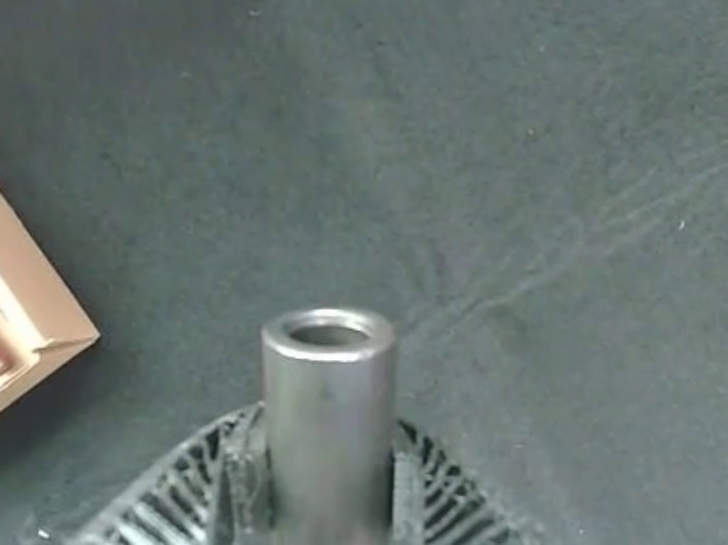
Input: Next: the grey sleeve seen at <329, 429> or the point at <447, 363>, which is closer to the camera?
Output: the grey sleeve seen at <329, 429>
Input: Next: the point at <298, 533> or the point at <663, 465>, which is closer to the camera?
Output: the point at <298, 533>
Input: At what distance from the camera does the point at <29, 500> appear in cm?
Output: 29.3 centimeters
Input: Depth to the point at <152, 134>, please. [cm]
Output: 28.6 centimeters
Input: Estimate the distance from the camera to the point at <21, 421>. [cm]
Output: 29.4 centimeters
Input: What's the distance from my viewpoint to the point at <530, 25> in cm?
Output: 26.4 centimeters
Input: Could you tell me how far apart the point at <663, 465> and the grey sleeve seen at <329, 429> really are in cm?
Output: 18.6 centimeters
